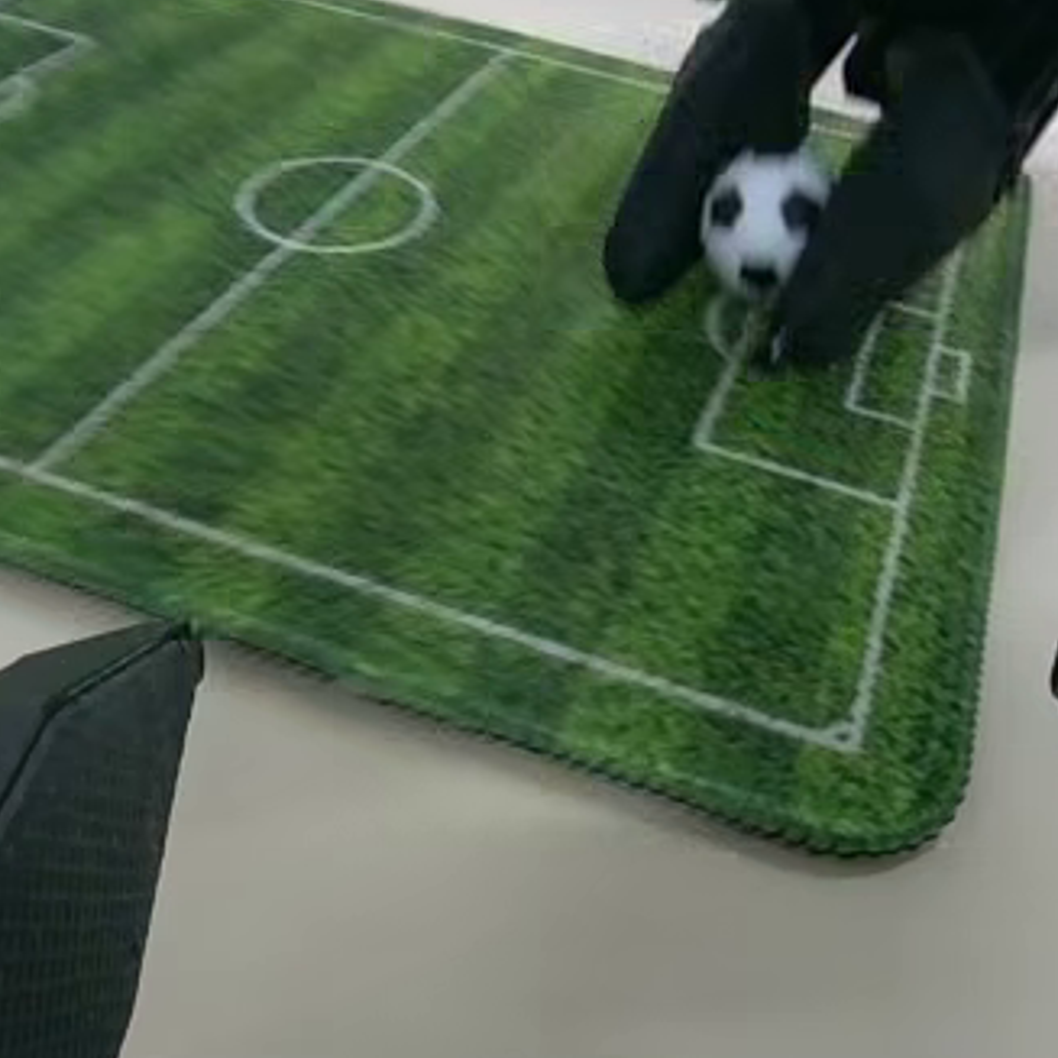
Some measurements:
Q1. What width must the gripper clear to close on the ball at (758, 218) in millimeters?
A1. 18 mm

